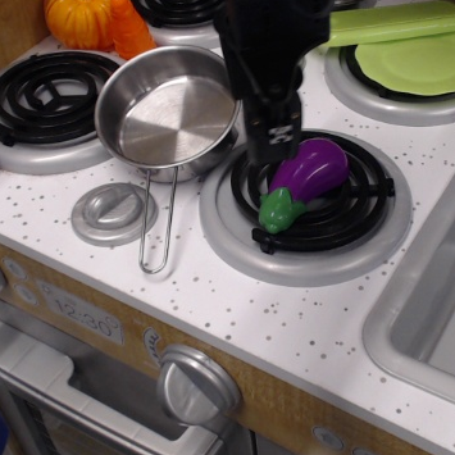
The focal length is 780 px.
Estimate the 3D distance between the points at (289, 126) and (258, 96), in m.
0.022
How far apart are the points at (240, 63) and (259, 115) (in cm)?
6.9
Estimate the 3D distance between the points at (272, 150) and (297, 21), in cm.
7.1
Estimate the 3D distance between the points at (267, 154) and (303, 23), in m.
0.073
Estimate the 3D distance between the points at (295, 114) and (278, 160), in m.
0.042
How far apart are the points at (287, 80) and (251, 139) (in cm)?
4.0
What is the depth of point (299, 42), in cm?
37.7
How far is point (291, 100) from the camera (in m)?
0.372
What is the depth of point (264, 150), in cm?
40.5
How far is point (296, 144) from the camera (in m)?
0.401
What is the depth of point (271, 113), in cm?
37.3
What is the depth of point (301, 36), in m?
0.376
